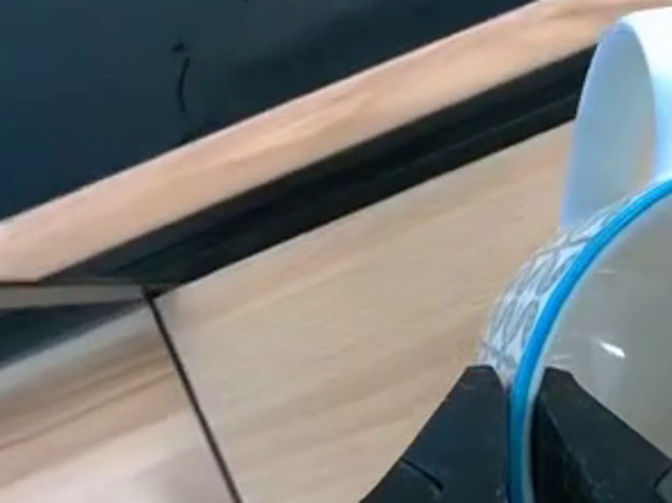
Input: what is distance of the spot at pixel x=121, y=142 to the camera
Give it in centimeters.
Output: 109.4 centimeters
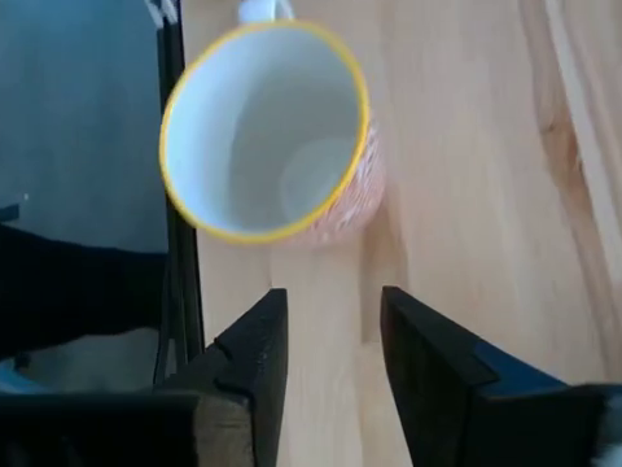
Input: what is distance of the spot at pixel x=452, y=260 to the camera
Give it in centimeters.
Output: 23.0 centimeters
